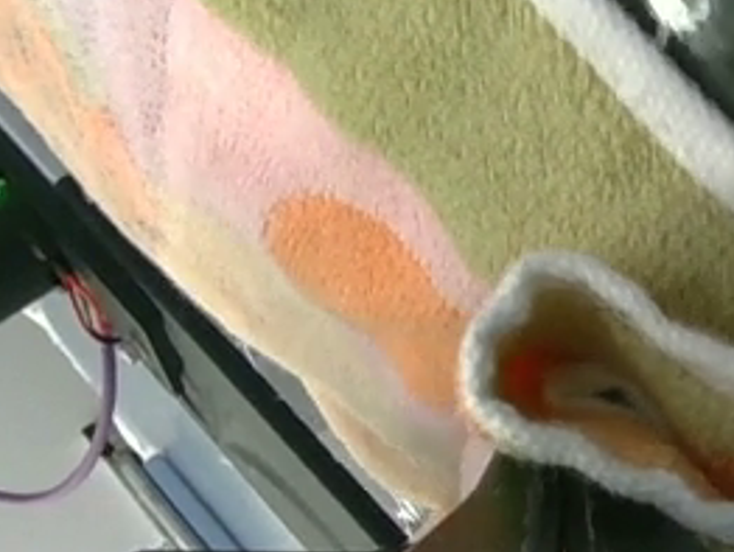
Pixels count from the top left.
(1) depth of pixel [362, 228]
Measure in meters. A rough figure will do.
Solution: 0.15
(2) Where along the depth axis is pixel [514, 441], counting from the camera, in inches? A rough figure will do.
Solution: 4
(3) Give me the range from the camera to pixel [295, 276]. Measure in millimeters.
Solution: 177
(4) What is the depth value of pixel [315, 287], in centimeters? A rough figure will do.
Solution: 17
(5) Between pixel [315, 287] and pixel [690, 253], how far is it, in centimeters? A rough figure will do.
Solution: 8
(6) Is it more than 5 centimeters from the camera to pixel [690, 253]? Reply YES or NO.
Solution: YES
